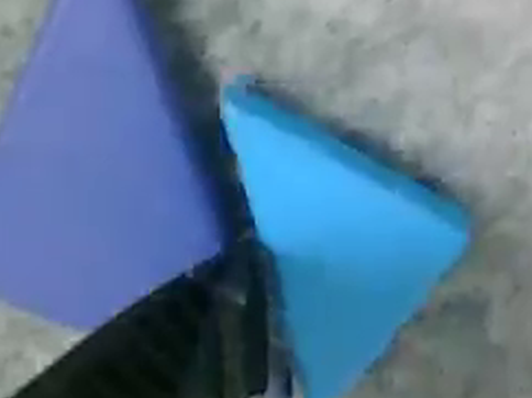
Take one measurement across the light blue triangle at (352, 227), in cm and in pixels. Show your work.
Physical span ≈ 2.3 cm
Endpoints: (270, 250), (456, 199)
Apparent span = √((456 − 270)² + (250 − 199)²) = 193 px
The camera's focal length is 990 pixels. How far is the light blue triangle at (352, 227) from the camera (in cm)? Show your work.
Depth = focal length × physical span / apparent span = 990 × 2.3 / 193 = 11.8 cm
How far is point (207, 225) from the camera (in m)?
0.115
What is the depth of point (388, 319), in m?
0.121
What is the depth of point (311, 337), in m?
0.122
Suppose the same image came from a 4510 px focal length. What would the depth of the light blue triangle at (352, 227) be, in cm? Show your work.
Depth = focal length × physical span / apparent span = 4510 × 2.3 / 193 = 53.7 cm
